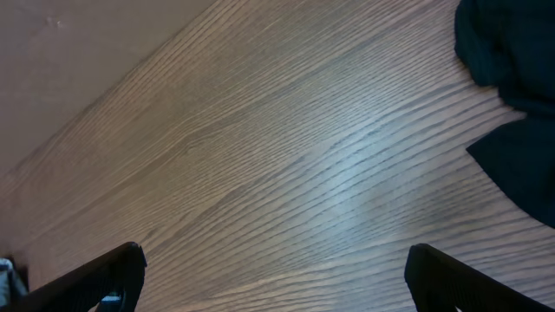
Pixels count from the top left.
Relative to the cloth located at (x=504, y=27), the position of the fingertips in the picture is lower.
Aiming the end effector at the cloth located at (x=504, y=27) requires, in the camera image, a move up.
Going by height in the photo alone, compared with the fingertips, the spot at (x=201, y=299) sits lower.
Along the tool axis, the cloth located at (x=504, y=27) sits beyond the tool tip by 194mm.
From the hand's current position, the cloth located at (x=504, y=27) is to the right.
